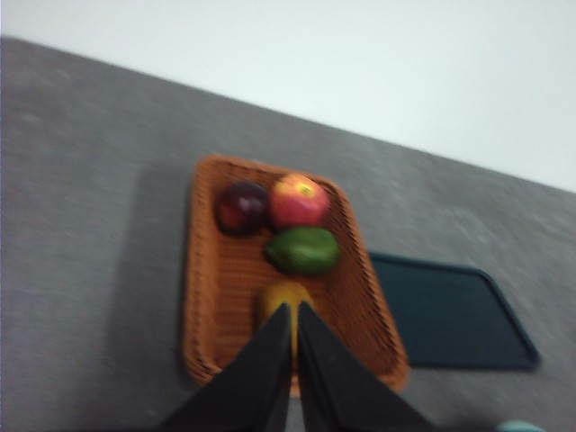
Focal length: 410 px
**Question:** Can you tell me whether the spot at pixel 258,81 or the spot at pixel 58,135 is closer to the camera?
**Answer:** the spot at pixel 58,135

**Question:** The spot at pixel 58,340 is how far from the spot at pixel 433,73?
**Answer:** 74 centimetres

**Question:** Would you say the spot at pixel 558,175 or the spot at pixel 58,340 is farther from the camera?
**Answer:** the spot at pixel 558,175

**Question:** Between the spot at pixel 513,329 and the spot at pixel 58,135, what's the distance?
**Answer:** 64 centimetres

**Question:** If you stretched a string from the spot at pixel 558,175 straight to the spot at pixel 258,81, how long would it be?
**Answer:** 78 centimetres

**Question:** Out of the spot at pixel 433,73 and the spot at pixel 513,329, which one is the farther away?
**Answer:** the spot at pixel 433,73

**Question:** What's the camera depth reading for the spot at pixel 552,207?
**Answer:** 94 centimetres

